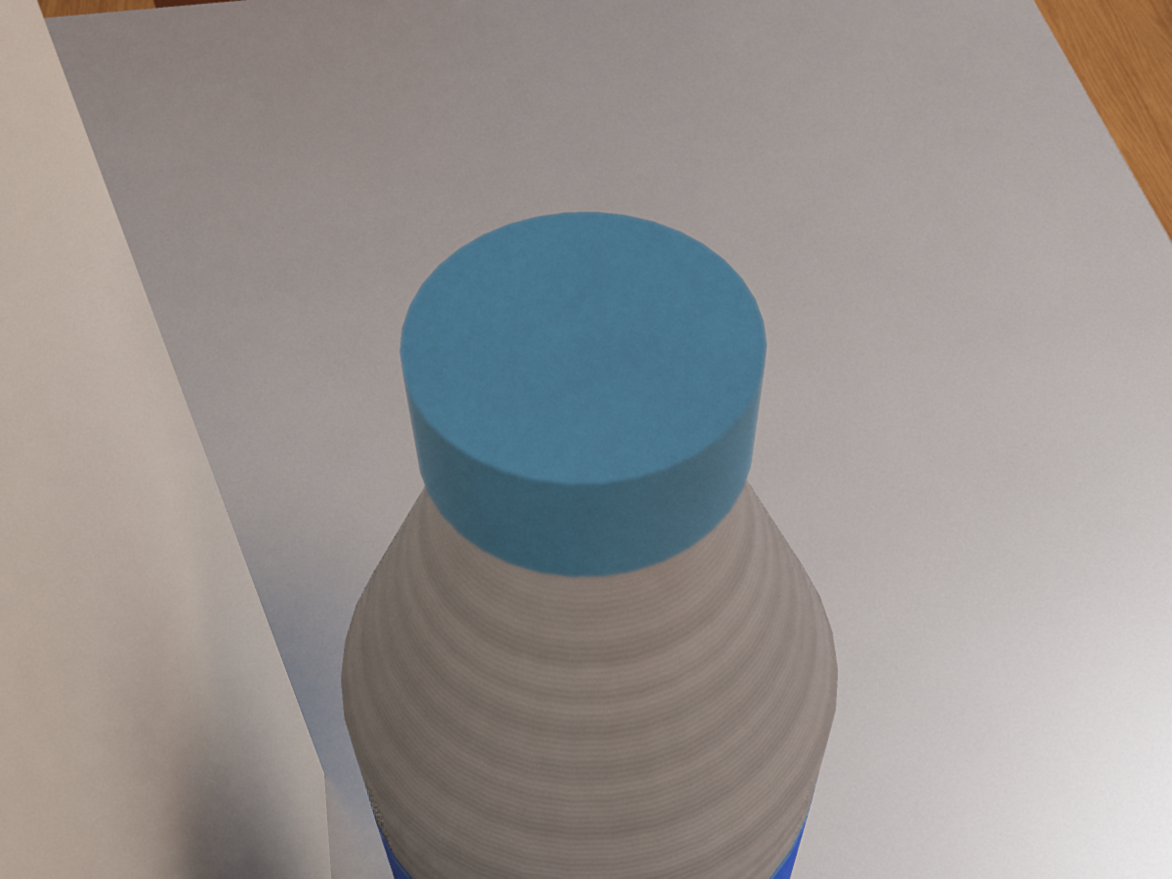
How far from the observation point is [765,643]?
0.134 metres

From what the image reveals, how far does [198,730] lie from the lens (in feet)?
0.531

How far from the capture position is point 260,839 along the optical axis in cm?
19.2

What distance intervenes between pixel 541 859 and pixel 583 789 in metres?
0.010

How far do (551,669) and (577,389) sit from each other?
0.029 m

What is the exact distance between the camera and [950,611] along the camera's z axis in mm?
298

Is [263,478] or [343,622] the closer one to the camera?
[343,622]

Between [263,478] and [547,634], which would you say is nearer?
[547,634]

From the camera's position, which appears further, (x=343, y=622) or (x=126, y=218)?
(x=126, y=218)

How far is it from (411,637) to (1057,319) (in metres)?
0.260

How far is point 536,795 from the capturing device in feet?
0.433

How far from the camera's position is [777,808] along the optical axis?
0.142 metres

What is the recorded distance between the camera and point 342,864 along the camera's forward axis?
265mm

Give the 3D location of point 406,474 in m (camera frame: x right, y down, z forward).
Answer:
(-0.042, 0.008, 0.322)

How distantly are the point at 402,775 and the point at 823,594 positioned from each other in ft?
0.574

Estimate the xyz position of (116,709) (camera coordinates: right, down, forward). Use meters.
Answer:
(-0.043, 0.025, 0.127)

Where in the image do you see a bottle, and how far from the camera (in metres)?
(588, 576), 0.115 metres

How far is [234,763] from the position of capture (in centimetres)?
18.2
